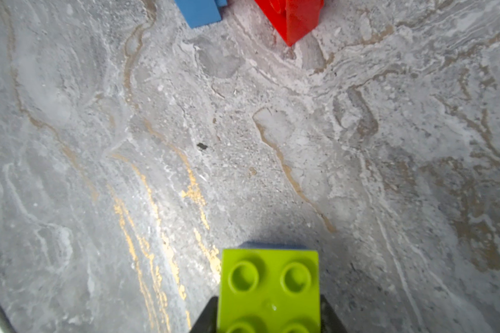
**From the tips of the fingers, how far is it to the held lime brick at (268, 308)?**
1.9 cm

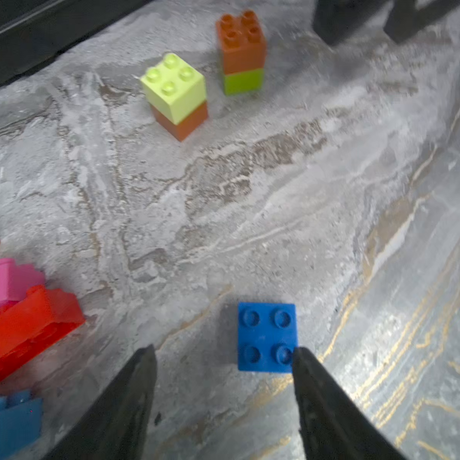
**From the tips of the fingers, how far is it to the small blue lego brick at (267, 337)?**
4.5 cm

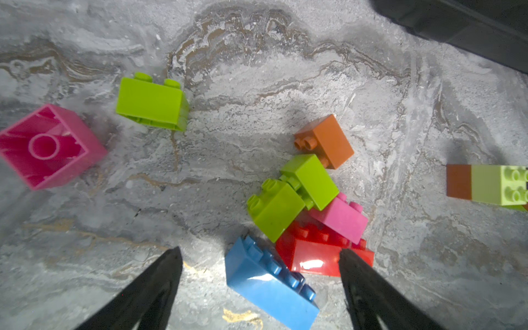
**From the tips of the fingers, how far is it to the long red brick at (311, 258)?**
4.7 cm

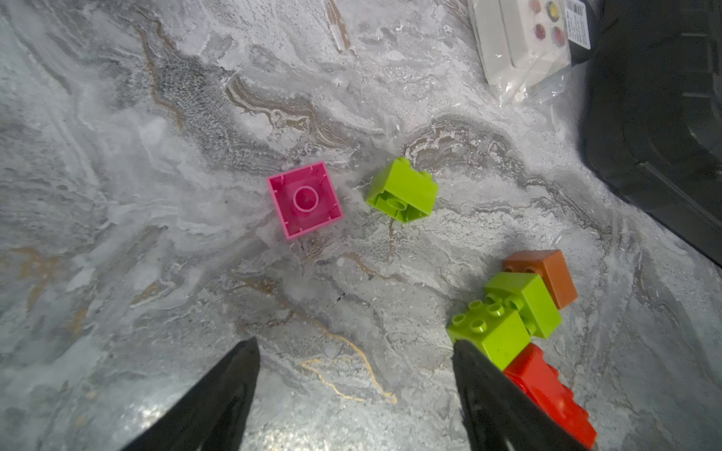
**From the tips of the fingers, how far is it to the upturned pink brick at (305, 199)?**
7.9 cm

